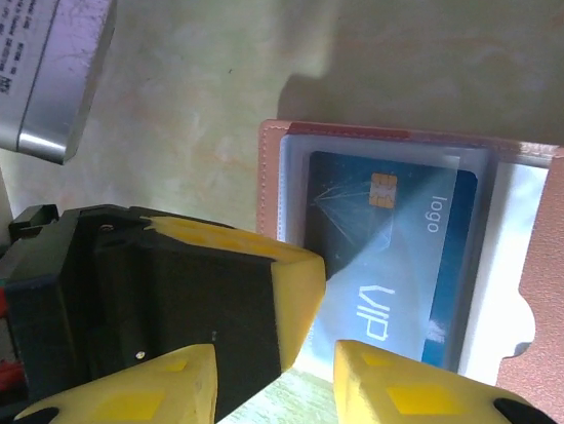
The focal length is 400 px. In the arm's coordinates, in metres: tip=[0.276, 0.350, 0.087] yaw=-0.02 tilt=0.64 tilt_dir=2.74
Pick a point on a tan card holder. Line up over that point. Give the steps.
Tan card holder: pixel (550, 374)
Going straight down, the gripper lands at: (368, 279)
Gap right in the picture ≈ 0.054 m
Gap up in the picture ≈ -0.021 m
Picture right, in the arm's axes = (cos(yaw), sin(yaw)) = (cos(-0.02), sin(-0.02)) = (1.000, -0.020)
Picture up, in the arm's axes = (-sin(yaw), cos(yaw)) = (0.020, 1.000)
Move = gap right · picture right + gap up · picture up = 0.054 · (1.000, -0.020) + (-0.021) · (0.020, 1.000) = (0.054, -0.022) m
New position = tip + move = (0.276, 0.350) + (0.054, -0.022) = (0.330, 0.328) m
Distance to move = √(0.054² + (-0.022)²) = 0.058 m
Lined up already (within 0.02 m)? 0.058 ≥ 0.02, so no
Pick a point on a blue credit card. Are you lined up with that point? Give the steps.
Blue credit card: pixel (379, 227)
Going straight down, the gripper lands at: (368, 279)
Gap right in the picture ≈ 0.004 m
Gap up in the picture ≈ 0.019 m
Picture right, in the arm's axes = (cos(yaw), sin(yaw)) = (cos(-0.02), sin(-0.02)) = (1.000, -0.020)
Picture up, in the arm's axes = (-sin(yaw), cos(yaw)) = (0.020, 1.000)
Move = gap right · picture right + gap up · picture up = 0.004 · (1.000, -0.020) + 0.019 · (0.020, 1.000) = (0.004, 0.019) m
New position = tip + move = (0.276, 0.350) + (0.004, 0.019) = (0.280, 0.369) m
Distance to move = √(0.004² + 0.019²) = 0.019 m
Lined up (within 0.02 m)? 0.019 < 0.02, so yes
